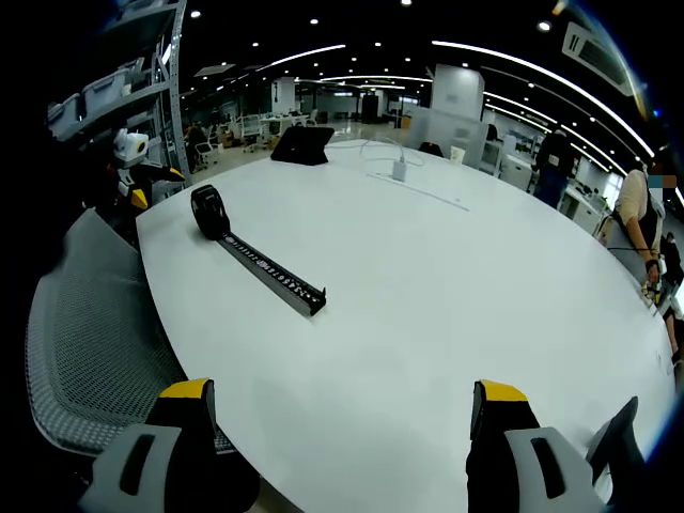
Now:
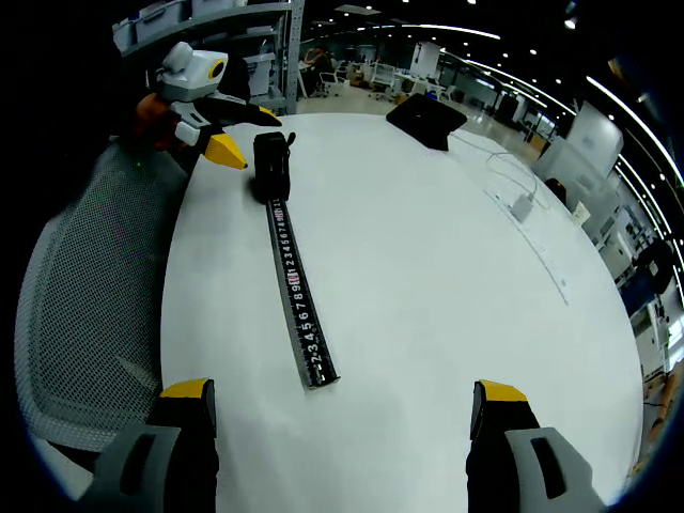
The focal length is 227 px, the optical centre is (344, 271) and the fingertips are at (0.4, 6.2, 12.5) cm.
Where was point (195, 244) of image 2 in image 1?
[171, 280]
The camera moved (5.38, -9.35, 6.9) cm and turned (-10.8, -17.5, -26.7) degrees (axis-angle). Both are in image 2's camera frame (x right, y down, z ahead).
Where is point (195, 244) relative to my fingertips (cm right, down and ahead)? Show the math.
Match in image 1: (171, 280)
Lens distortion: too large to triangulate
Depth by eye ≈ 23.7 cm
Right of the camera ≈ -18.6 cm
Down from the camera ≈ -3.4 cm
Offset = (right, down, depth) - fingertips = (-18.6, -3.4, 23.7) - (0.4, 6.2, 12.5) = (-19.0, -9.6, 11.2) cm
Between the fingers? no
